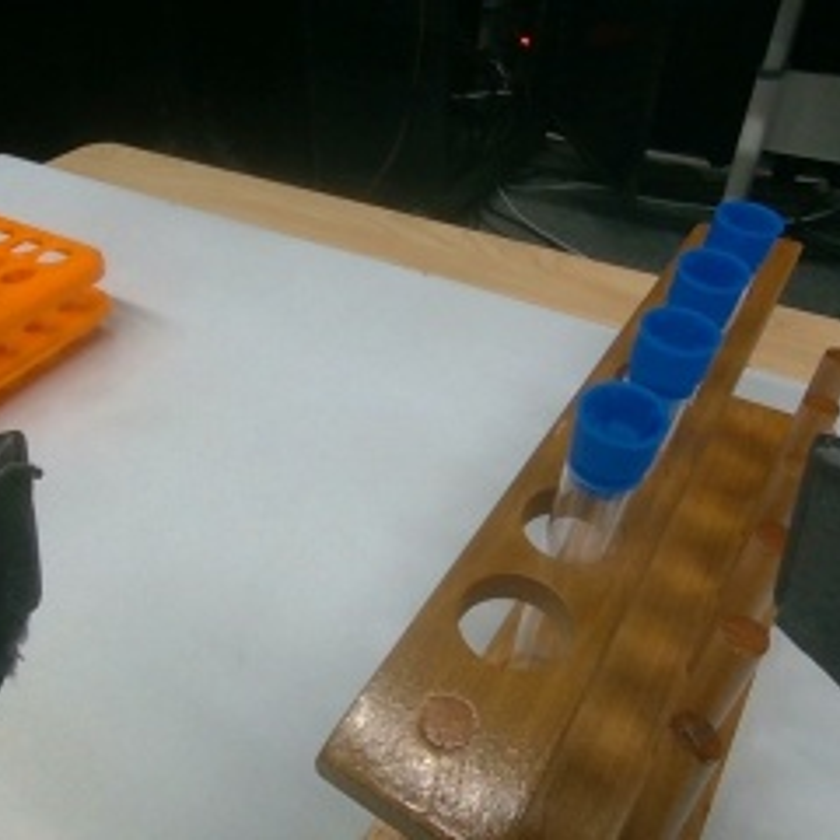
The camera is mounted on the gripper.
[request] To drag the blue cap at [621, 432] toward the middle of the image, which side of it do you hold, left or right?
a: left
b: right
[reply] a
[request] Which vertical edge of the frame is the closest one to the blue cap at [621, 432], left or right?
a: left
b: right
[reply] b
